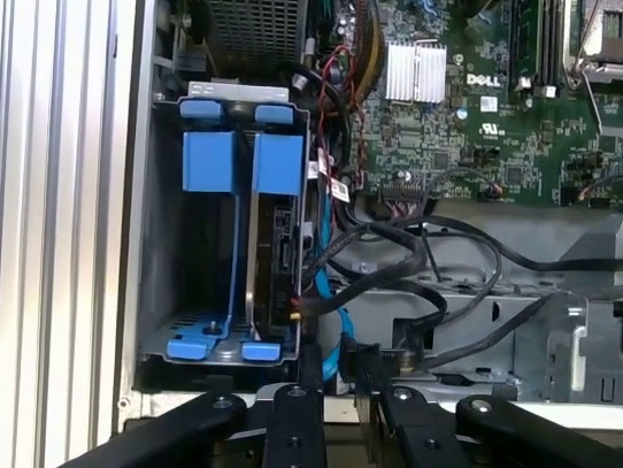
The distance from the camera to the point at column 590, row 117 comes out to 14.0 in.
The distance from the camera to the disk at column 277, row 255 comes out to 8.1 in.
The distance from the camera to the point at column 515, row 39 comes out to 13.4 in.
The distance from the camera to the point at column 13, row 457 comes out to 12.9 in.
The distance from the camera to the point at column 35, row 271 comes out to 13.0 in.
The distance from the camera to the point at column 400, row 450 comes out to 3.4 in.
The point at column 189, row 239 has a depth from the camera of 11.4 in.
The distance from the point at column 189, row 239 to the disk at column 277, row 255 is 4.2 in.
